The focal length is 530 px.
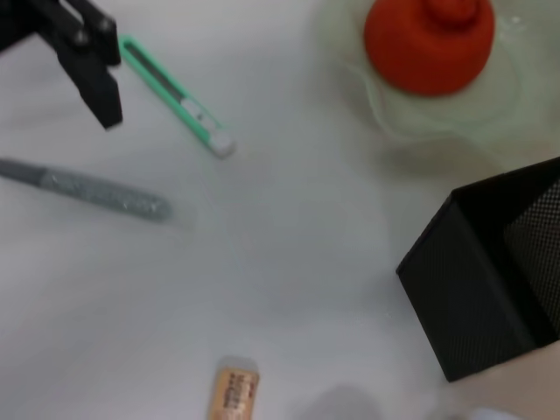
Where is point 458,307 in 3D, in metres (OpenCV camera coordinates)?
(0.083, 0.046, 0.256)

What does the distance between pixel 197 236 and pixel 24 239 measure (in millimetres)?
103

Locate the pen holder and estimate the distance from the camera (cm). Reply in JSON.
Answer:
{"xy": [499, 288], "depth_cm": 21.4}

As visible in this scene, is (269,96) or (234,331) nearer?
(234,331)

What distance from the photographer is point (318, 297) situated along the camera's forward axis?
1.030ft

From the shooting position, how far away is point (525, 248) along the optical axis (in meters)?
0.311

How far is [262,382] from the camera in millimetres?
292

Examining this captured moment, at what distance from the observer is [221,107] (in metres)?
0.370

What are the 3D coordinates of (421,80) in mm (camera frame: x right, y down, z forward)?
(89, -87, 352)

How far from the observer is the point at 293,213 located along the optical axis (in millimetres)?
337

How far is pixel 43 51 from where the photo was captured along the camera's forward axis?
383 mm

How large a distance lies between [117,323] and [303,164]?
15.1cm

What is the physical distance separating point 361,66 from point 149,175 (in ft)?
0.544

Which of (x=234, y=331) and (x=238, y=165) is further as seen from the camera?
(x=238, y=165)

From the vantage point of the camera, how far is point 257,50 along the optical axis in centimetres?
39.5

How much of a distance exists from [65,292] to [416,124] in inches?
9.82

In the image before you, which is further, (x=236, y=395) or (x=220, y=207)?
(x=220, y=207)

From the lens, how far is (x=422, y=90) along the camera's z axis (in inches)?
14.19
